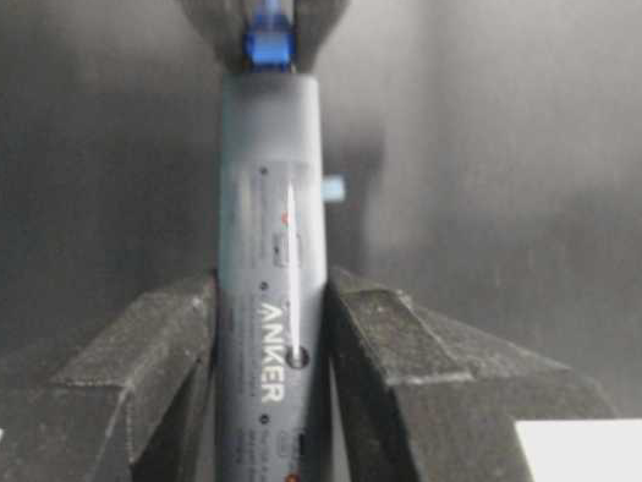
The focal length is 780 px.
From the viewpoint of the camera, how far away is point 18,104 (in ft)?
0.51

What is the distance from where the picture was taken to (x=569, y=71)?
0.532 feet

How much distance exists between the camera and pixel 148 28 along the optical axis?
0.16 m

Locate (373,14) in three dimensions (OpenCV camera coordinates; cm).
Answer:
(1.1, -4.6, 16.0)

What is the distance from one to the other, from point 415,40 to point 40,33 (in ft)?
0.25

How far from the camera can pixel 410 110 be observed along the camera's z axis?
0.524ft

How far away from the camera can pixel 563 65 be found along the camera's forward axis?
162 mm

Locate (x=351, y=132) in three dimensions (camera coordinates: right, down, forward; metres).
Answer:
(0.006, -0.022, 0.159)

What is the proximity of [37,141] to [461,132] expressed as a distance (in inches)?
3.38

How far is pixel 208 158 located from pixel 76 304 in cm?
3.9

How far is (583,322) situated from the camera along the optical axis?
0.522 ft

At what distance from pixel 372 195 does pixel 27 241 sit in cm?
7.0

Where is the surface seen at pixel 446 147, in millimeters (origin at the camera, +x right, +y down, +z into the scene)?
(26, -19, 160)

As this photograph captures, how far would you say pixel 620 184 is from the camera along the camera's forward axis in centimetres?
16.2

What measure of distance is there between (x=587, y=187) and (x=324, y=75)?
5.8 centimetres

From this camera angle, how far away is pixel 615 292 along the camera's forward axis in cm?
16.0

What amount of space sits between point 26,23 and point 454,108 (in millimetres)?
89

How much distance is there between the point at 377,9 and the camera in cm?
16.0
